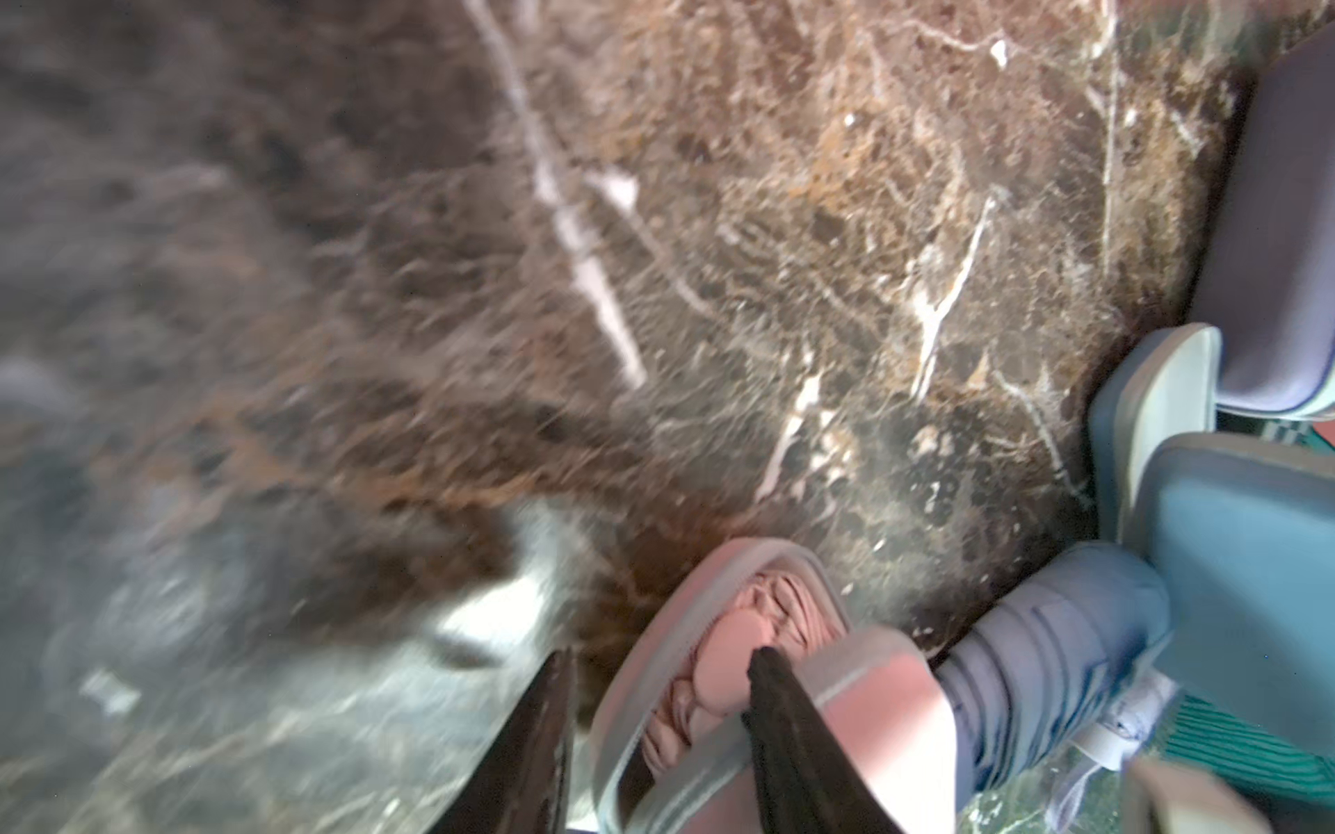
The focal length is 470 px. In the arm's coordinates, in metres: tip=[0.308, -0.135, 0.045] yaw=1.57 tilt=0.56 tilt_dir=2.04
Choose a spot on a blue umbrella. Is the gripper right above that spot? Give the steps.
Blue umbrella: at (1048, 650)
Going straight down, the gripper lands at: (598, 588)
Offset right in the image ≈ 0.192 m
Offset up in the image ≈ -0.073 m
Image right, in the arm's axes = (cos(yaw), sin(yaw)) = (cos(1.57), sin(1.57)) = (0.001, 1.000)
Image up, in the arm's axes = (-sin(yaw), cos(yaw)) = (-1.000, 0.001)
Move = offset right × image right + offset up × image up = 0.192 × (0.001, 1.000) + (-0.073) × (-1.000, 0.001) = (0.073, 0.192) m
Target = tip + move = (0.308, -0.135) + (0.073, 0.192) = (0.381, 0.057) m
Distance to move = √(0.073² + 0.192²) = 0.205 m
Lined up (within 0.02 m)? 0.205 ≥ 0.02, so no
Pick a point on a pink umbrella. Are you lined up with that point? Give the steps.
Pink umbrella: at (729, 643)
Going straight down, the gripper lands at: (598, 588)
Offset right in the image ≈ 0.024 m
Offset up in the image ≈ -0.008 m
Image right, in the arm's axes = (cos(yaw), sin(yaw)) = (cos(1.57), sin(1.57)) = (0.001, 1.000)
Image up, in the arm's axes = (-sin(yaw), cos(yaw)) = (-1.000, 0.001)
Move = offset right × image right + offset up × image up = 0.024 × (0.001, 1.000) + (-0.008) × (-1.000, 0.001) = (0.008, 0.024) m
Target = tip + move = (0.308, -0.135) + (0.008, 0.024) = (0.316, -0.111) m
Distance to move = √(0.008² + 0.024²) = 0.025 m
Lined up (within 0.02 m)? 0.025 ≥ 0.02, so no
